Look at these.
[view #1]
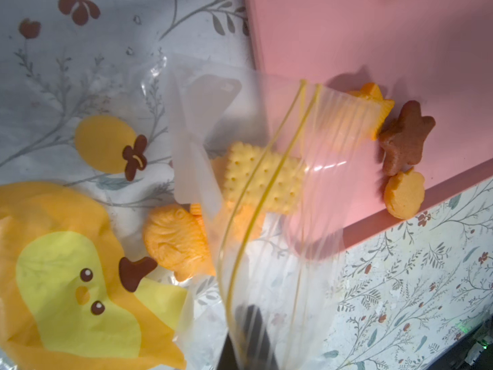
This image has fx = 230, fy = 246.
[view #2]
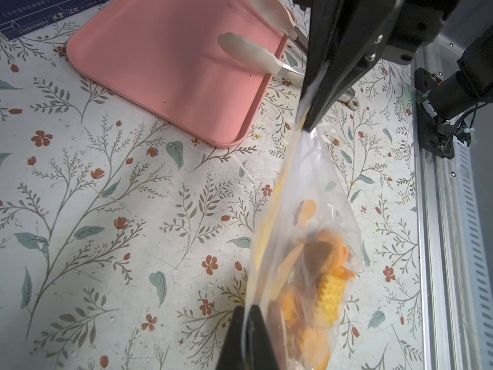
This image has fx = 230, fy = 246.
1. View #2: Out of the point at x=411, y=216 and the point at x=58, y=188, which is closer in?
point at x=58, y=188
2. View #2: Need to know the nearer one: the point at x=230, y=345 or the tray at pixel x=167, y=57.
point at x=230, y=345
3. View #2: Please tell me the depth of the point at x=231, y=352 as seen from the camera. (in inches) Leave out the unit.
2.7
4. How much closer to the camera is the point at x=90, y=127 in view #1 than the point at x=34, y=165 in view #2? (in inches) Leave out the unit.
3.6
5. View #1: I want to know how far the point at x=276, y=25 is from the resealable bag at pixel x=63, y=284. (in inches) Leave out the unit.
7.0
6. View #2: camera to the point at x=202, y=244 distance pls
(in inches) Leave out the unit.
9.0
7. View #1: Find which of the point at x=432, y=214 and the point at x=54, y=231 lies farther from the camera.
point at x=432, y=214
